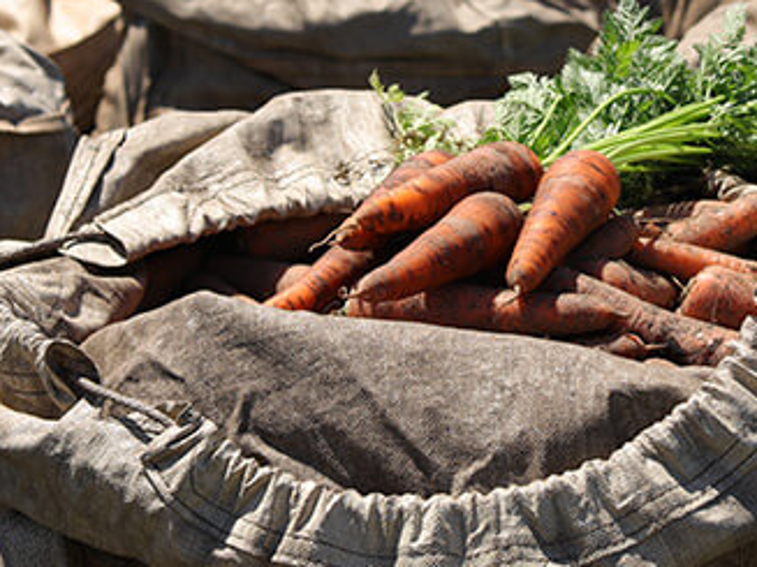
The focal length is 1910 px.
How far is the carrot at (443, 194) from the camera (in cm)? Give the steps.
Edge pixels: (333, 237), (543, 171)
True size ≈ 29.2 cm
Size in the image = sqrt((543 - 333)^2 + (237 - 171)^2) = 220 px
Depth = focal length * true size / size in the image = 1910 * 29.2 / 220 = 253.5 cm
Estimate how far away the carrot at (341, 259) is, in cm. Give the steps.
Edge pixels: (446, 152), (291, 310)
True size ≈ 28.0 cm
Size in the image = sqrt((446 - 291)^2 + (310 - 152)^2) = 221 px
Depth = focal length * true size / size in the image = 1910 * 28.0 / 221 = 242.0 cm
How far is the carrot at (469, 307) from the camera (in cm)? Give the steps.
Edge pixels: (349, 299), (624, 327)
True size ≈ 33.9 cm
Size in the image = sqrt((624 - 349)^2 + (327 - 299)^2) = 276 px
Depth = focal length * true size / size in the image = 1910 * 33.9 / 276 = 234.6 cm
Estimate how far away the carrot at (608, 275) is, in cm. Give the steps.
Edge pixels: (556, 269), (679, 293)
True size ≈ 16.1 cm
Size in the image = sqrt((679 - 556)^2 + (293 - 269)^2) = 125 px
Depth = focal length * true size / size in the image = 1910 * 16.1 / 125 = 246.0 cm
